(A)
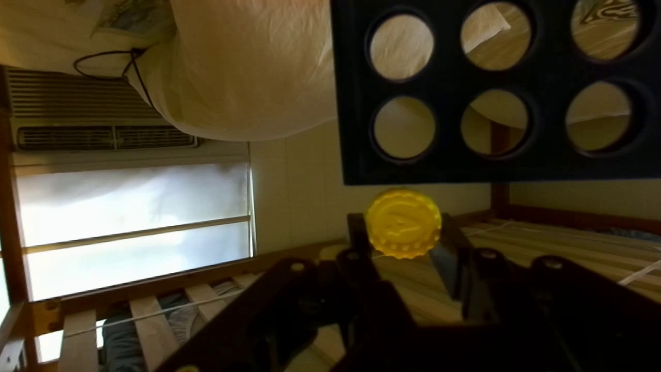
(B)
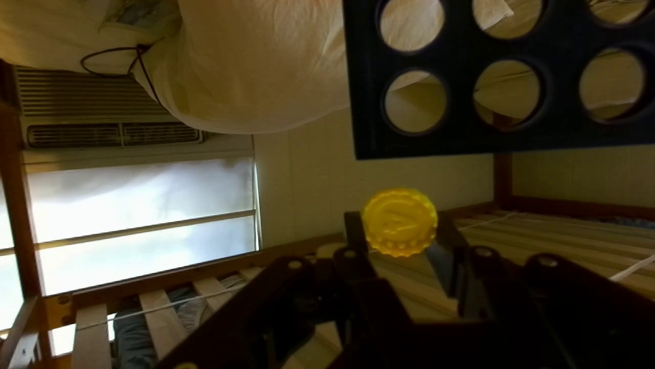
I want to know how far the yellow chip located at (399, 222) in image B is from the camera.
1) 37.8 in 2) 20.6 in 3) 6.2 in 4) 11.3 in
3
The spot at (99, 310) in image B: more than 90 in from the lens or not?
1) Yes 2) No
2
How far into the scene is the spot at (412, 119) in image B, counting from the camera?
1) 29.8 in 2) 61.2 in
2
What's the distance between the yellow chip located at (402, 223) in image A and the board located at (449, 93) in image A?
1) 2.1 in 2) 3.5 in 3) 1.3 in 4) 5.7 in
1
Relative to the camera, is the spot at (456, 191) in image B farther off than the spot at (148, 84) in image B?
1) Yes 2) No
1
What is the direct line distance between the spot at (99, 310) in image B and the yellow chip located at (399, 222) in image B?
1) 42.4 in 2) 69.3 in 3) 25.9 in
1
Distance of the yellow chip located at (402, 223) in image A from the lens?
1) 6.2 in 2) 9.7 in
1
